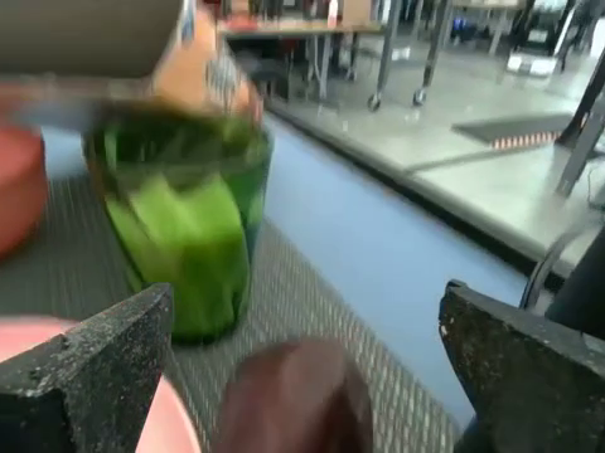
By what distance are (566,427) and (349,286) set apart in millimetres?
214

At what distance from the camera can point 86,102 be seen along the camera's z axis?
19.3cm

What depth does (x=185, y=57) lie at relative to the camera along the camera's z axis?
193 millimetres

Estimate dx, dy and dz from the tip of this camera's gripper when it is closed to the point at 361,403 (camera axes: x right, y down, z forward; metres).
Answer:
(0.021, 0.046, 0.042)

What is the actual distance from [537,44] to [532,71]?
12.37 inches

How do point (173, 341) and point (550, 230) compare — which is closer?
point (173, 341)

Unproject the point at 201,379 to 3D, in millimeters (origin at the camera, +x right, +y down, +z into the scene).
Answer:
(-53, 79, 205)

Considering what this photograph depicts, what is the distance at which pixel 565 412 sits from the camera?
0.070 meters

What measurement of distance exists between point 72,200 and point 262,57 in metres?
3.013

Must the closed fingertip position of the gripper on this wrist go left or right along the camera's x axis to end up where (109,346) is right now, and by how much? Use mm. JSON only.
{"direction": "left", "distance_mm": 34}

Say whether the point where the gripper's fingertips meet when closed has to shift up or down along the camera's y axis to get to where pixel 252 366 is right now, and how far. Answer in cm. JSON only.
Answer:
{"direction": "down", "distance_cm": 3.7}

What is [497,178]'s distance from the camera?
249.7 cm

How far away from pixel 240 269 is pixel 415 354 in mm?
113

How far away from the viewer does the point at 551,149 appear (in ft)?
9.746

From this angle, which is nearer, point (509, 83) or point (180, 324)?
point (180, 324)

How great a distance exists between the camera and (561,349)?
0.071 meters

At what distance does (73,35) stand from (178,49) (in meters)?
0.056

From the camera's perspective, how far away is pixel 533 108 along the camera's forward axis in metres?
3.757

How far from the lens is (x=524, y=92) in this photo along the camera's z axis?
4.259 m

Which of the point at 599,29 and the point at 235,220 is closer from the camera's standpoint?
the point at 235,220

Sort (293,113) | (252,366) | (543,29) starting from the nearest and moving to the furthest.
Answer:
(252,366) < (293,113) < (543,29)

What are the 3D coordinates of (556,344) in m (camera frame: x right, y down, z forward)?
(0.043, 0.020, 0.072)

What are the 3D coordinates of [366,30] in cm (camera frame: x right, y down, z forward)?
(49.7, -156.0, 328.3)

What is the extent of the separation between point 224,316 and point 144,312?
0.138 metres

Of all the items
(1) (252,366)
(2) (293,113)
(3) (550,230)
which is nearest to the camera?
(1) (252,366)

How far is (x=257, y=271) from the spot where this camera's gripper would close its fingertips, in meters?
0.181

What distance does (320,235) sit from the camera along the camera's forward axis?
33.5cm
